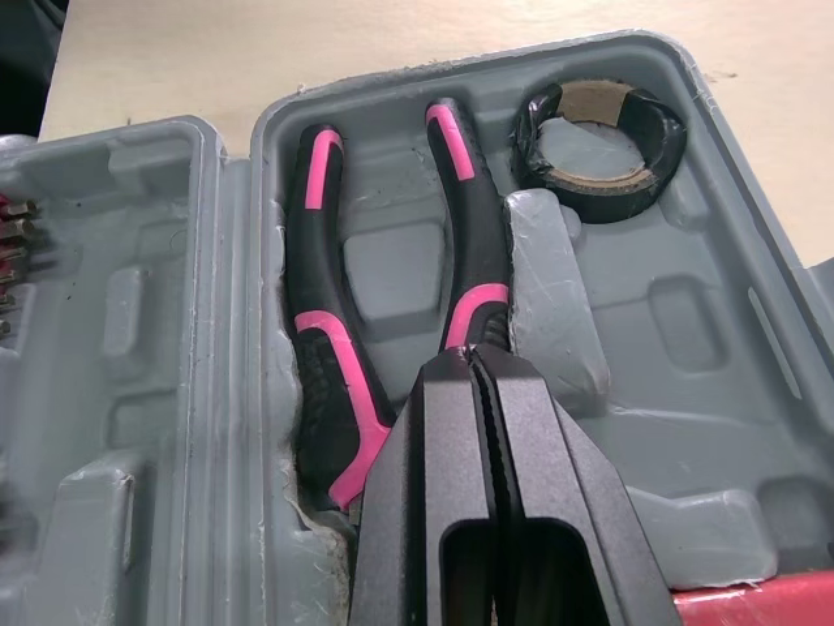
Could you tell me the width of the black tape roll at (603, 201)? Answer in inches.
1.7 inches.

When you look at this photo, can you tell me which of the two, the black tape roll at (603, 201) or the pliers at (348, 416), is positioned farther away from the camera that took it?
The black tape roll.

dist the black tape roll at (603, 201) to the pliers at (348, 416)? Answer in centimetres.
8.4 centimetres.

